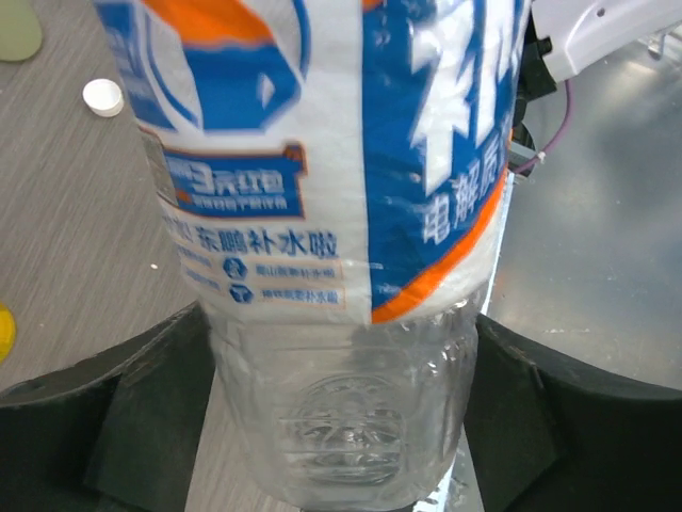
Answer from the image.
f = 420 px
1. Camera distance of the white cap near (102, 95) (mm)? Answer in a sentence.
As far as I can tell, the white cap near (102, 95) is 371 millimeters from the camera.
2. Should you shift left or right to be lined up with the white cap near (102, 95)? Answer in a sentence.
For alignment with the white cap near (102, 95), the direction of travel is left.
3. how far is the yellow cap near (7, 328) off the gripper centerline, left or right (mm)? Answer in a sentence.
The TCP must translate sideways to align with the yellow cap near (7, 328), by 252 millimeters left.
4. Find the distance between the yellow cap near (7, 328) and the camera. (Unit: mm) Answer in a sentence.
Looking through the camera, the yellow cap near (7, 328) is about 317 millimeters away.
